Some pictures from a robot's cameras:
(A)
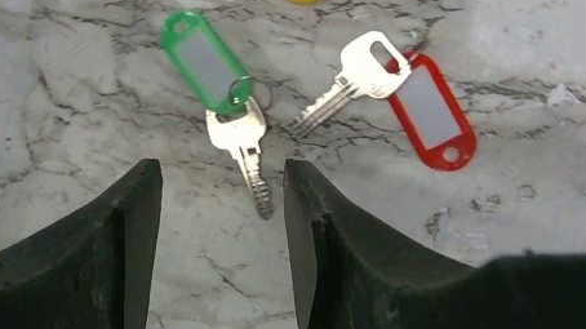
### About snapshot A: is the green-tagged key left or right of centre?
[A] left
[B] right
A

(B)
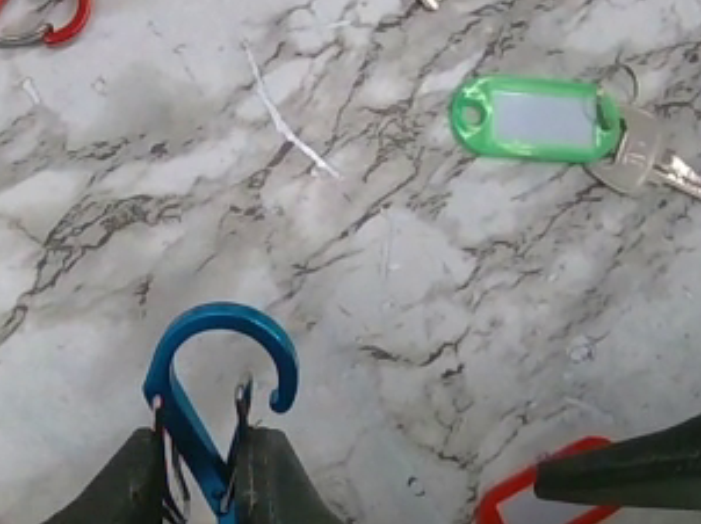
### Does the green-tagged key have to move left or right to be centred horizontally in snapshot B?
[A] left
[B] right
A

